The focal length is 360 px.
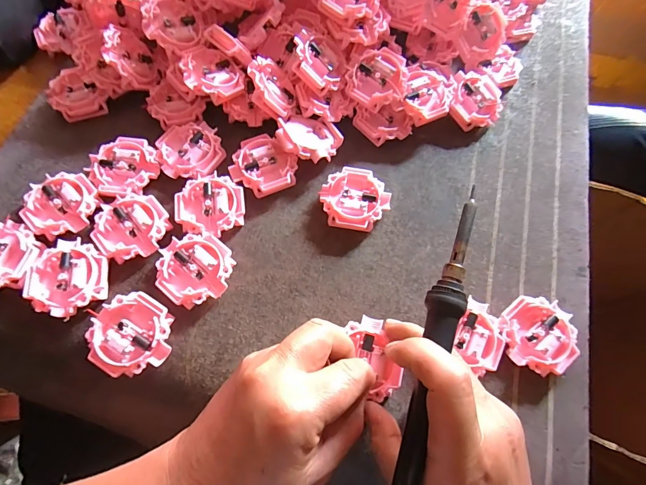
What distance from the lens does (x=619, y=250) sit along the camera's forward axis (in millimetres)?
729

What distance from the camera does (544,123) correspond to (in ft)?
1.149

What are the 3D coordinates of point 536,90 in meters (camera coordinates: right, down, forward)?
(0.214, -0.152, 0.366)

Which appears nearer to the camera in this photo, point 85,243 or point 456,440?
point 456,440

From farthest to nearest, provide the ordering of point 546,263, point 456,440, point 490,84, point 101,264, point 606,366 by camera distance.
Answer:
point 606,366 > point 490,84 > point 546,263 > point 101,264 > point 456,440

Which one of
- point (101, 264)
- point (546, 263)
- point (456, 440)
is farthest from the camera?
point (546, 263)

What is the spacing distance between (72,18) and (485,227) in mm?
436

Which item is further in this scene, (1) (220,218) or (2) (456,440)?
(1) (220,218)

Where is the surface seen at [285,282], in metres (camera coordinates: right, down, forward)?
(-0.029, 0.031, 0.278)

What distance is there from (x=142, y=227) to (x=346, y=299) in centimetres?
16.3

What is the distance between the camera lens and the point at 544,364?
0.824 ft

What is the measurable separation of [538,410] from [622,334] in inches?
24.04

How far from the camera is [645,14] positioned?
2.646 feet

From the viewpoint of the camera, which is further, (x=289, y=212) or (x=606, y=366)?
(x=606, y=366)

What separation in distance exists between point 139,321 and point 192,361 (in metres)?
0.046

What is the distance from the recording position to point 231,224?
0.919 feet

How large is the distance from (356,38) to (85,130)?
256 millimetres

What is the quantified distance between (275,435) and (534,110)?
1.205 ft

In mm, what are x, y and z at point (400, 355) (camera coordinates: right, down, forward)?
(41, 59, 191)

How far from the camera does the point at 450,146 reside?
33.5cm

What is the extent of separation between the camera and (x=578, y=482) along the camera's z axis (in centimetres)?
23.9

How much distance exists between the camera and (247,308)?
26.9 centimetres

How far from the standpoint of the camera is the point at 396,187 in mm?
313
